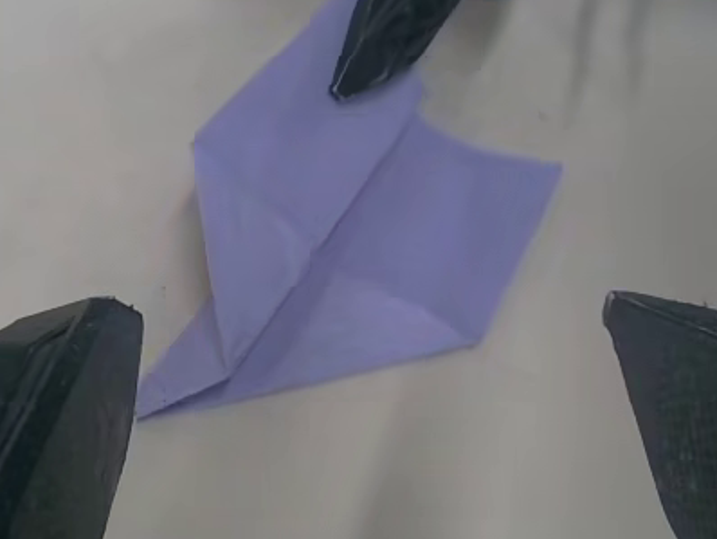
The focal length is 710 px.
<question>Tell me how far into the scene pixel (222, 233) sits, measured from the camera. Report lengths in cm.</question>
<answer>~21.1 cm</answer>
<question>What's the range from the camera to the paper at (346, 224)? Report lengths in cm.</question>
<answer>~22.2 cm</answer>
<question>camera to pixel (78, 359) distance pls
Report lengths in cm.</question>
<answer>~7.2 cm</answer>
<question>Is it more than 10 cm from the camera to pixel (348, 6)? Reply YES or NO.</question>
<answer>YES</answer>
